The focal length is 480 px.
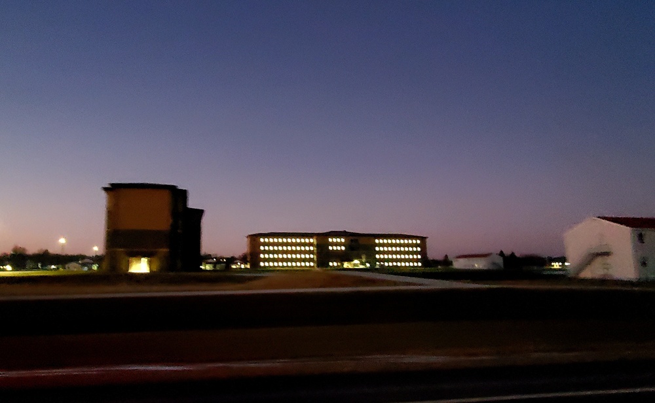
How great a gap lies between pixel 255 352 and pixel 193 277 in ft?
77.4

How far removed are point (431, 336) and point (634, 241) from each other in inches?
1195

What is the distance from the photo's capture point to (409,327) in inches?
452

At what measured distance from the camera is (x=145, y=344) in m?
10.1

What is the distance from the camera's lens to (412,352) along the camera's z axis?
970 centimetres

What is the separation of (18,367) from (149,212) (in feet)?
119

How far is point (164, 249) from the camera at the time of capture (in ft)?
140

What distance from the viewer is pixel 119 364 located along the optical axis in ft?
28.5

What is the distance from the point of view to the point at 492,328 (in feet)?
37.7

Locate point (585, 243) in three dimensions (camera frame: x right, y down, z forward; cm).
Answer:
(2136, 344, 3944)

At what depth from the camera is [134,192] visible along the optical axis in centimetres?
4306

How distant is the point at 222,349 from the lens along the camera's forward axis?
384 inches

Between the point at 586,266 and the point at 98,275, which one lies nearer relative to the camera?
the point at 98,275

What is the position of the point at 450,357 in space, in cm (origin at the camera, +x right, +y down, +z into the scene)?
(239, 303, 924)

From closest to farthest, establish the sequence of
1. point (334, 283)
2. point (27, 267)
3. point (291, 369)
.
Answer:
point (291, 369)
point (334, 283)
point (27, 267)

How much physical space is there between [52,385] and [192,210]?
46954 mm

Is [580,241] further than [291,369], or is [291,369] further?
[580,241]

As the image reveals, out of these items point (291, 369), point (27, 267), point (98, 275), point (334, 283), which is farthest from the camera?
point (27, 267)

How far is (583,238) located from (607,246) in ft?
10.8

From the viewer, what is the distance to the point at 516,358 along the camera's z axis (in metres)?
8.97

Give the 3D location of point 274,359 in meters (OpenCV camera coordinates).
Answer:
(-1.01, 3.00, 9.04)

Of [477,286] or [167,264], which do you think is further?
[167,264]

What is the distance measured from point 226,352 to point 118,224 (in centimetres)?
3671
